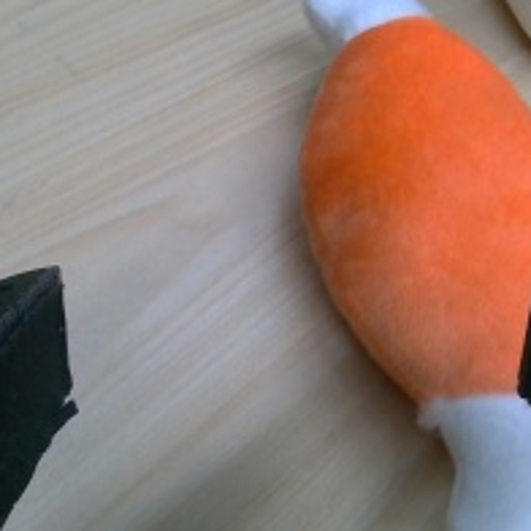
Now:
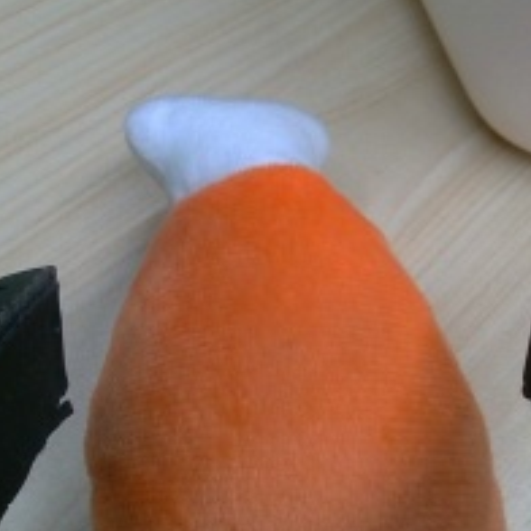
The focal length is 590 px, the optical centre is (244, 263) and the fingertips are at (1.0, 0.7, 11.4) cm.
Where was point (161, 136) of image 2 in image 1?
[335, 1]
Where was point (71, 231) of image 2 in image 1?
[243, 83]
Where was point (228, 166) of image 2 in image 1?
[385, 17]
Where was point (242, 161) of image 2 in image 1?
[394, 15]
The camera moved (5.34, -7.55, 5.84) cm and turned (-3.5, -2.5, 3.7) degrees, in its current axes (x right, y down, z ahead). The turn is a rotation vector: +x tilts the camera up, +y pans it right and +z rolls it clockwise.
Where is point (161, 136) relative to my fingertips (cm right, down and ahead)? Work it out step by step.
Match in image 1: (335, 1)
Lens distortion: small
Without the rotation = (335, 1) rotated by (3.5, 2.5, -3.7) degrees = (346, -52)
Shift in y = -52 - 136 = -188 px
Pixels from centre = -52 - 263 = -315 px
Depth = (focal length * move down - pixels from centre * move ahead) / shift = (590 * (-7.55) - (-315) * 5.84) / (-188) = (-4454.5 - (-1839.6)) / (-188) = -2614.9 / (-188) = 13.9 cm
Right of the camera = (x - centre x) * depth / focal length = (161 - 244) * 13.9 / 590 = -2.0 cm
Down from the camera = (y - centre y) * depth / focal length = (136 - 263) * 13.9 / 590 = -3.0 cm
From the fingertips = (right, down, depth) - fingertips = (-2.0, -3.0, 13.9) - (1.0, 0.7, 11.4) = (-3.0, -3.7, 2.5) cm
Would closing now pinch that exact spot? no
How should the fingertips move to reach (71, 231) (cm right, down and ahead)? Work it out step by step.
Match in image 1: (243, 83)
Lens distortion: small
Without the rotation = (243, 83) rotated by (3.5, 2.5, -3.7) degrees = (256, 42)
Shift in y = 42 - 231 = -189 px
Pixels from centre = 42 - 263 = -221 px
Depth = (focal length * move down - pixels from centre * move ahead) / shift = (590 * (-7.55) - (-221) * 5.84) / (-189) = (-4454.5 - (-1290.64)) / (-189) = -3163.86 / (-189) = 16.7 cm
Right of the camera = (x - centre x) * depth / focal length = (71 - 244) * 16.7 / 590 = -4.9 cm
Down from the camera = (y - centre y) * depth / focal length = (231 - 263) * 16.7 / 590 = -0.9 cm
From the fingertips = (right, down, depth) - fingertips = (-4.9, -0.9, 16.7) - (1.0, 0.7, 11.4) = (-5.9, -1.6, 5.3) cm
Would closing now pinch that exact spot? no
